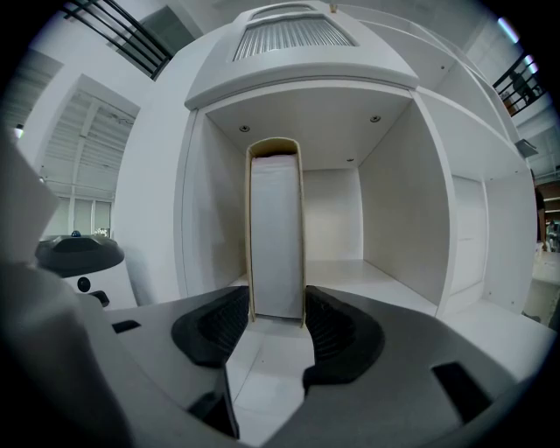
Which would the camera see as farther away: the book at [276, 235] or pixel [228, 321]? book at [276, 235]
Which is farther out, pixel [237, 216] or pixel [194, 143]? pixel [237, 216]
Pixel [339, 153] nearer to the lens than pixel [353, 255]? Yes
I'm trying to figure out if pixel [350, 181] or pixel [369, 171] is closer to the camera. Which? pixel [369, 171]
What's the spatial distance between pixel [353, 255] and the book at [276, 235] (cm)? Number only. 27.4
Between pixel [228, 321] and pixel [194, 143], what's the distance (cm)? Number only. 17.6
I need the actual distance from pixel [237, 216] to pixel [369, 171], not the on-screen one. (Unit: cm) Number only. 27.2
